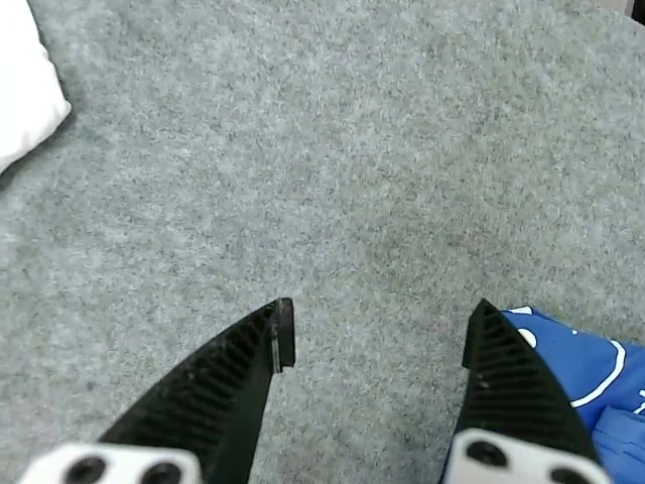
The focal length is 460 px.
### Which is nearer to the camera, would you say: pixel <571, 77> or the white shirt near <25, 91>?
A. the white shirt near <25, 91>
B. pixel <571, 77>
A. the white shirt near <25, 91>

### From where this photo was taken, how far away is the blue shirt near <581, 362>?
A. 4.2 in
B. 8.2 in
B. 8.2 in

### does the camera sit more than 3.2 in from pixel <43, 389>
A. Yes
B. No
A. Yes

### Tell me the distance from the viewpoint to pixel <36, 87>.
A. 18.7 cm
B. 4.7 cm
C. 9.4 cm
A. 18.7 cm

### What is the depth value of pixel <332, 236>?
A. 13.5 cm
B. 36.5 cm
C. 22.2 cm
C. 22.2 cm

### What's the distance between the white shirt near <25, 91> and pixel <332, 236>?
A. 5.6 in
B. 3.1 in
A. 5.6 in

